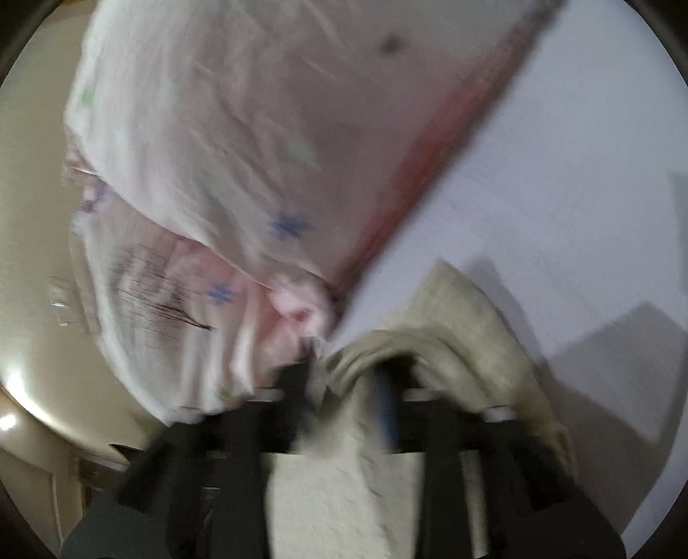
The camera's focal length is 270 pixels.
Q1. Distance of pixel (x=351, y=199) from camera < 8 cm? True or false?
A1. False

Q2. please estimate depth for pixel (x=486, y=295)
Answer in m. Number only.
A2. 0.111

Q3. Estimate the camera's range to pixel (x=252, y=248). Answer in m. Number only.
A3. 0.189

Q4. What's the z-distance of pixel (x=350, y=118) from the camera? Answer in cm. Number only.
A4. 12.6

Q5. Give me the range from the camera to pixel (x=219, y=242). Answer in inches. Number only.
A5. 7.1

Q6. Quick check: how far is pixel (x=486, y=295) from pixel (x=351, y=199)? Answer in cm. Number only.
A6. 10.5

